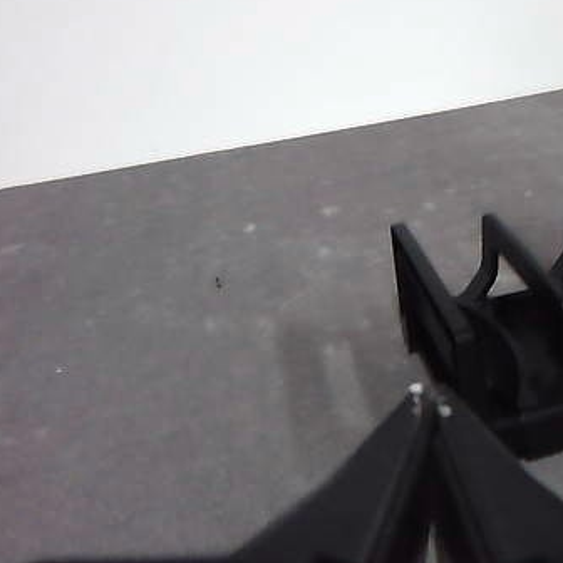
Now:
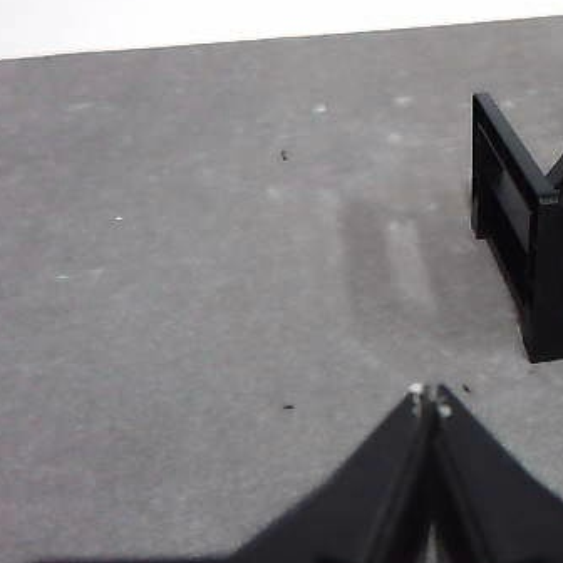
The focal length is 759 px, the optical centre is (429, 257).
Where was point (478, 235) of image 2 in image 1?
[410, 349]
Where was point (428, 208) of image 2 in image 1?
[361, 326]
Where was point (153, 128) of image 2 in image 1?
[86, 265]
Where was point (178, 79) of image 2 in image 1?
[107, 209]
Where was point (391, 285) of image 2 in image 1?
[331, 413]
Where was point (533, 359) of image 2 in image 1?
hidden
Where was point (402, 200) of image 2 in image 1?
[336, 319]
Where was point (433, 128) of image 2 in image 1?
[360, 238]
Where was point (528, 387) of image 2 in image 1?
hidden
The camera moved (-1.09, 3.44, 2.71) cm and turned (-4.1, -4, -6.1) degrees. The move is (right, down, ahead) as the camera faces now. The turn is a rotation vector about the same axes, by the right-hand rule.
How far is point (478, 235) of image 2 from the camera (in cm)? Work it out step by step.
In image 1: (410, 349)
Lens distortion: small
With the camera's turn undone = (410, 349) rotated by (4.1, 4, 6.1) degrees = (456, 295)
Parallax in y = 295 - 235 = 60 px
Pixels from centre = 295 - 257 = 38 px
Depth = (focal length · move down - pixels from centre · move ahead) / parallax = (759 · 3.44 - 38 · 2.71) / 60 = (2610.96 - 102.98) / 60 = 2507.98 / 60 = 41.8 cm
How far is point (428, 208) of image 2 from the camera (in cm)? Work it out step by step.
In image 1: (361, 326)
Lens distortion: small
With the camera's turn undone = (361, 326) rotated by (4.1, 4, 6.1) degrees = (410, 267)
Parallax in y = 267 - 208 = 59 px
Pixels from centre = 267 - 257 = 10 px
Depth = (focal length · move down - pixels from centre · move ahead) / parallax = (759 · 3.44 - 10 · 2.71) / 59 = (2610.96 - 27.1) / 59 = 2583.86 / 59 = 43.8 cm
